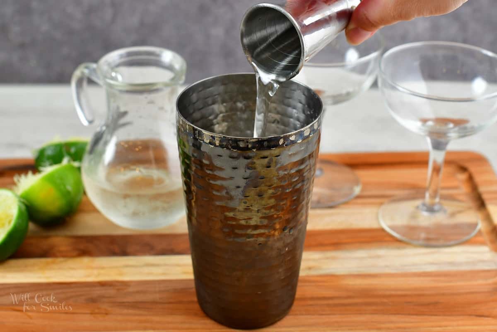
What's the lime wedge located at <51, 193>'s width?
The lime wedge located at <51, 193> has a width of 0.047 m.
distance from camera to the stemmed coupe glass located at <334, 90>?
The estimated depth of the stemmed coupe glass located at <334, 90> from the camera is 0.756 m.
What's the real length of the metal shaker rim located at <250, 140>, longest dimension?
Measured along its longest side, the metal shaker rim located at <250, 140> is about 0.087 m.
